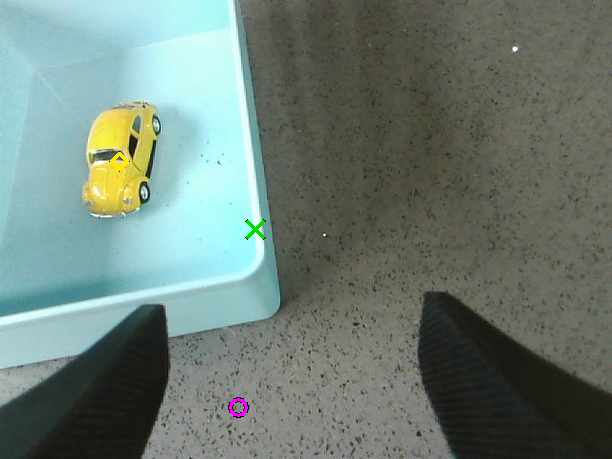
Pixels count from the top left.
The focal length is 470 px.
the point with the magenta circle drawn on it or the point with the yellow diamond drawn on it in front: the point with the magenta circle drawn on it
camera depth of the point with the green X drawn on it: 23.7 centimeters
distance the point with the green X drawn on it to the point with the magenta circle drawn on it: 13.1 centimeters
